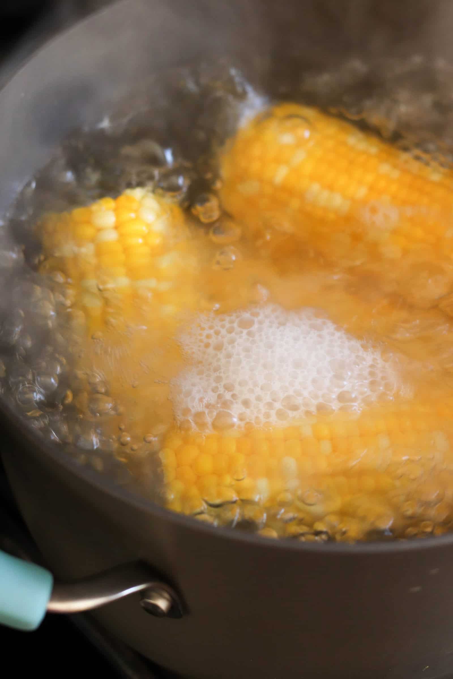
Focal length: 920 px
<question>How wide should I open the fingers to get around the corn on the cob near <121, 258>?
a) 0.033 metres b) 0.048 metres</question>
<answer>b</answer>
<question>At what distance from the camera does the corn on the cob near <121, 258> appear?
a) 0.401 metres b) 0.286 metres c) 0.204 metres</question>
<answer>b</answer>
